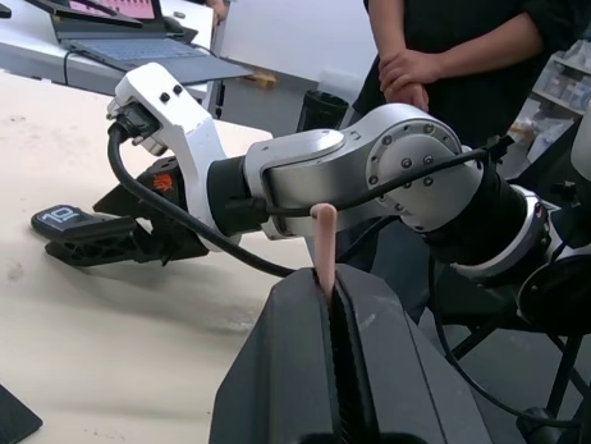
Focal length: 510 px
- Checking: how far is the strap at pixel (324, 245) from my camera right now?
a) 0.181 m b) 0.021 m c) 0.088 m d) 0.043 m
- c)
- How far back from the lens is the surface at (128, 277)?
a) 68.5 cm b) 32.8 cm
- b)
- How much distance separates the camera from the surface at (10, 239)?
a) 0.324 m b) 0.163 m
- a)
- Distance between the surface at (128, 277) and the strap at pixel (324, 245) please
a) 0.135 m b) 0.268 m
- b)
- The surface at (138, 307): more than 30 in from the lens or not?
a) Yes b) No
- b)
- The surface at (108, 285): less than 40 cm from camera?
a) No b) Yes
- b)
